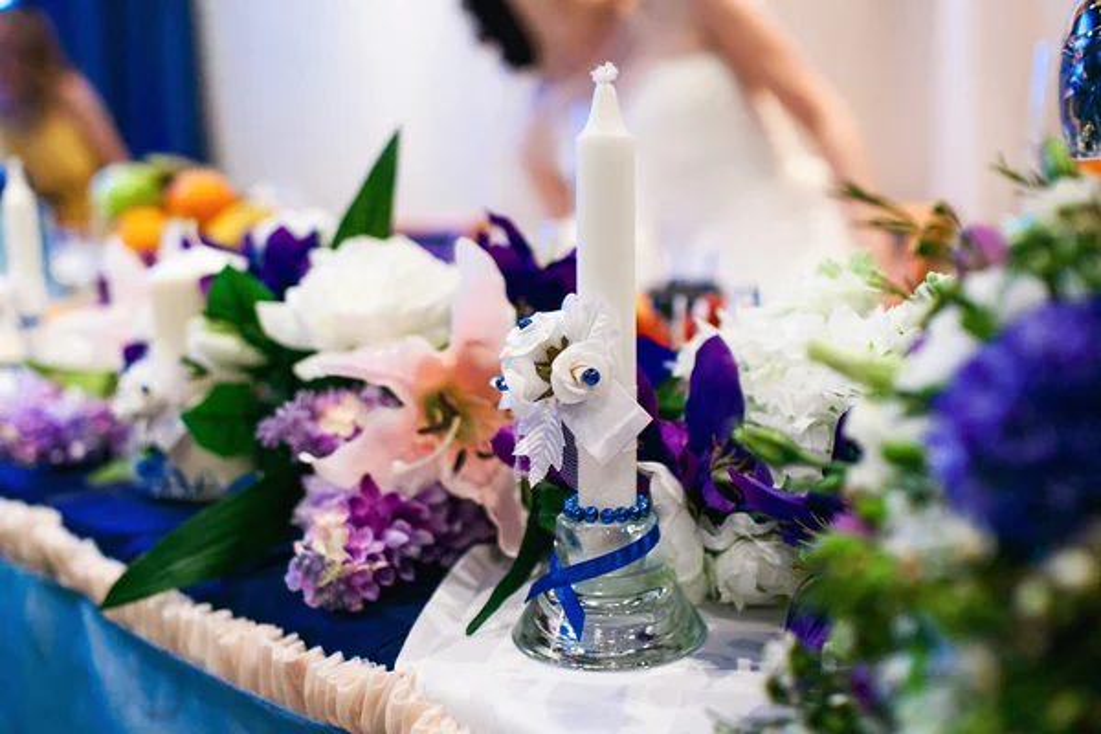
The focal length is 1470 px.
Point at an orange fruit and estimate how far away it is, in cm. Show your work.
Location: (199, 195)
Edge pixels: (166, 199), (235, 191)
Apparent size = sqrt((235 - 166)**2 + (199 - 191)**2) = 69 px
Actual size ~ 6.6 cm
Depth = focal length * actual size / apparent size = 1470 * 6.6 / 69 = 140.6 cm
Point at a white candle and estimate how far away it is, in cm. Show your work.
Location: (610, 266)
Edge pixels: (606, 65), (613, 505)
Apparent size = sqrt((613 - 606)**2 + (505 - 65)**2) = 440 px
Actual size ~ 16.5 cm
Depth = focal length * actual size / apparent size = 1470 * 16.5 / 440 = 55.1 cm
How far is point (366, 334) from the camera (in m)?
0.673
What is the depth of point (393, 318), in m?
0.673
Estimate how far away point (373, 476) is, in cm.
64.5
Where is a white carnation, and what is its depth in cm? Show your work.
Location: (364, 298)
Edge pixels: (261, 320), (457, 279)
Apparent size = sqrt((457 - 261)**2 + (320 - 279)**2) = 200 px
Actual size ~ 9.3 cm
Depth = focal length * actual size / apparent size = 1470 * 9.3 / 200 = 68.4 cm
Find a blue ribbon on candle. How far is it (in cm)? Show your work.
Location: (586, 575)
Edge pixels: (525, 600), (659, 533)
Apparent size = sqrt((659 - 525)**2 + (600 - 533)**2) = 150 px
Actual size ~ 5.6 cm
Depth = focal length * actual size / apparent size = 1470 * 5.6 / 150 = 54.9 cm
